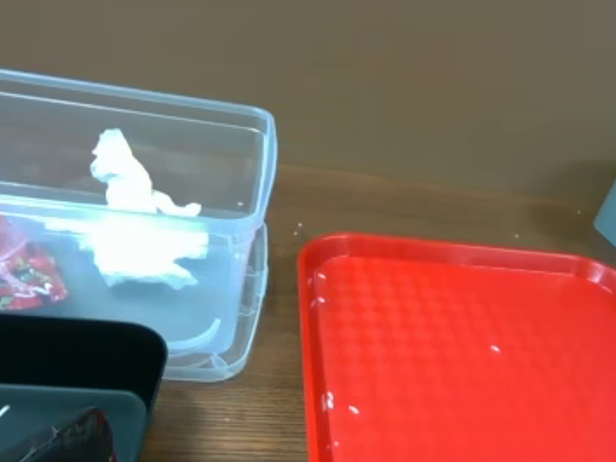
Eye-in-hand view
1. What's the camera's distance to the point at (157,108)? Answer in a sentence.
The camera is 17.1 inches from the point at (157,108).
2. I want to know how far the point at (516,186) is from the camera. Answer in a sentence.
The depth is 25.1 inches.
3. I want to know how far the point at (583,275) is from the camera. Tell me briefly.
Looks like 19.1 inches.
